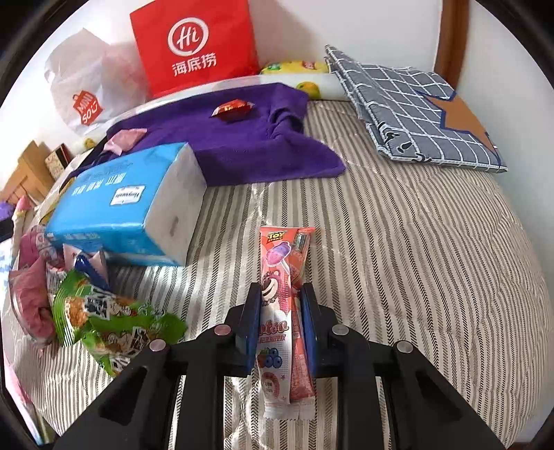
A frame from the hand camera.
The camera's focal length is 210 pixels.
(1) Figure out whether the grey checked fabric bag at (416, 107) or the long pink lollipop packet at (277, 312) is nearer the camera.
Solution: The long pink lollipop packet
(2) Depth of the surface at (240, 317) from the viewer? Answer in m.
Solution: 0.088 m
(3) Which is further off, the surface at (394, 104) or the surface at (200, 115)?
Solution: The surface at (200, 115)
(4) Can you measure the surface at (330, 188) to the long pink lollipop packet at (277, 312)? Answer in m.
Solution: 0.118 m
(5) Which of the surface at (180, 236) and the surface at (330, 188) is at the front, depth-wise?
Solution: The surface at (180, 236)
(6) Estimate how far from the lens the surface at (404, 180) is. Answer in m.
Solution: 0.182 m
(7) how far is it the surface at (200, 115) to the grey checked fabric bag at (416, 107)
Answer in m.
Solution: 0.341 m
